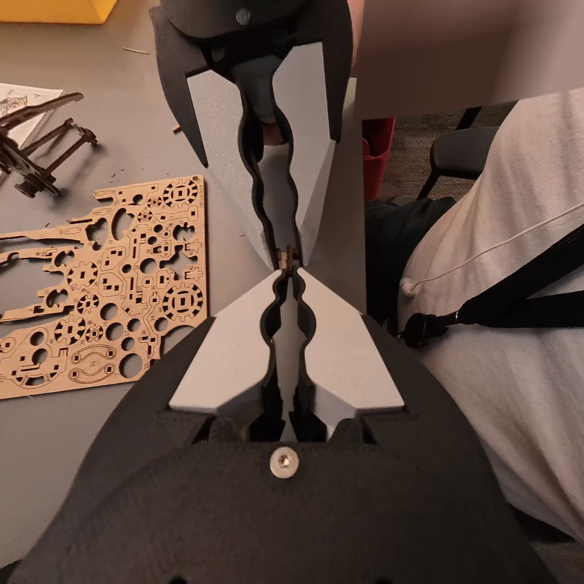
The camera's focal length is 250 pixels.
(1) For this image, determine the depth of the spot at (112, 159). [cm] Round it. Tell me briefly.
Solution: Looks like 23 cm.
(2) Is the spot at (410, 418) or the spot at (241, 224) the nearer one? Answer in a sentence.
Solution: The spot at (410, 418) is nearer.
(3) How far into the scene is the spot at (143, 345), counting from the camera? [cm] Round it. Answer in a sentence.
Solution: That's 17 cm.
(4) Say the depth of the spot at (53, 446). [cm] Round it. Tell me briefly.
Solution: About 16 cm from the camera.
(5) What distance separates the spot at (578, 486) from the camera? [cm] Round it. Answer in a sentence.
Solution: That's 11 cm.
